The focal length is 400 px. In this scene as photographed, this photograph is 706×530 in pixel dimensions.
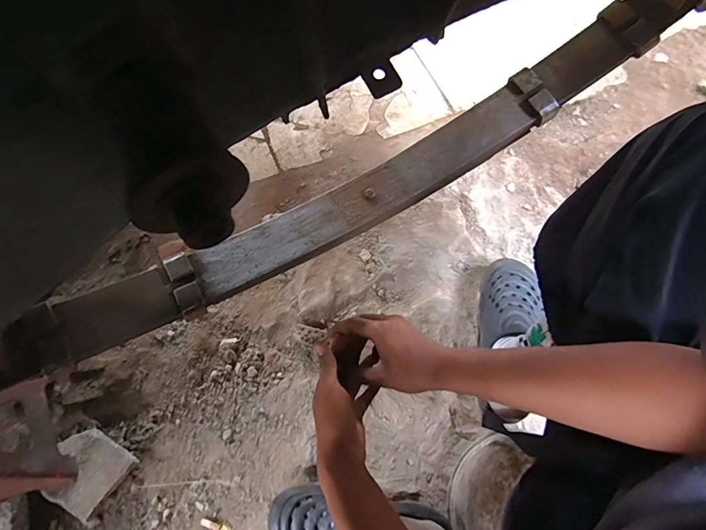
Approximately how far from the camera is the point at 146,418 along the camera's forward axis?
661 mm

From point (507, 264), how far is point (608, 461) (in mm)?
367

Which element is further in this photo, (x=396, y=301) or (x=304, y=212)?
(x=396, y=301)

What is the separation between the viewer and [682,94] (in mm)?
913

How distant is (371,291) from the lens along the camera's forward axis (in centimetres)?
72.9

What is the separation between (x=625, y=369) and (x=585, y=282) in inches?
4.62

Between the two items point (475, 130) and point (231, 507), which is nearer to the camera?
point (475, 130)

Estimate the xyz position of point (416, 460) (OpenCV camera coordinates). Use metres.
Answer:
(0.101, 0.311, 0.671)

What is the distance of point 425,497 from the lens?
65.8cm

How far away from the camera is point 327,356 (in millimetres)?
496

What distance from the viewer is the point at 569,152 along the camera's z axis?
85.6 cm

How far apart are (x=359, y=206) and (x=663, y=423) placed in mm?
370

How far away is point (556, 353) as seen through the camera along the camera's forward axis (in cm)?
42.2

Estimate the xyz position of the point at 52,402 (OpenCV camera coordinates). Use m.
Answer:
(-0.481, 0.218, 0.640)

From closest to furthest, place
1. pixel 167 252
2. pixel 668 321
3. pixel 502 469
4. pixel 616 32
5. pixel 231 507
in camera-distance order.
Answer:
pixel 668 321 → pixel 616 32 → pixel 502 469 → pixel 231 507 → pixel 167 252

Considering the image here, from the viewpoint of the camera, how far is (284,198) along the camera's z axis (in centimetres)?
78.0

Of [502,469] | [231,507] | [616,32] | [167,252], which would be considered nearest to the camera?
[616,32]

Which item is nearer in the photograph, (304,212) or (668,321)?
(668,321)

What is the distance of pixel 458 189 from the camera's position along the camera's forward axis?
77.7 centimetres

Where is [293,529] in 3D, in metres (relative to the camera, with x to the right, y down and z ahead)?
(-0.086, 0.371, 0.591)

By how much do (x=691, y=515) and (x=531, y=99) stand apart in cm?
44.3

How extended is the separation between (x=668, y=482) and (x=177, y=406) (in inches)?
25.16

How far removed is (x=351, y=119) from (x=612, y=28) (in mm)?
479
